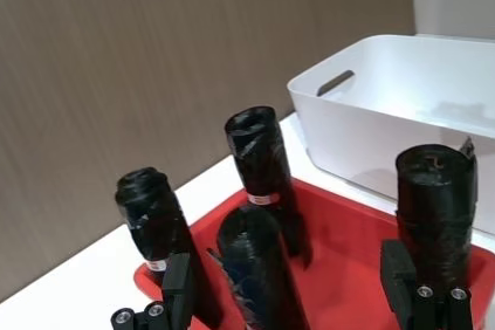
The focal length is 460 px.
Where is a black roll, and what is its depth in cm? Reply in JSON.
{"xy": [435, 211], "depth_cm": 27.5}
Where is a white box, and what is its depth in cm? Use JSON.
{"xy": [389, 94], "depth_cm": 66.8}
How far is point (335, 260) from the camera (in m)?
0.442
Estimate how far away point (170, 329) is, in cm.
15.3
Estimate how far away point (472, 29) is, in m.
0.862
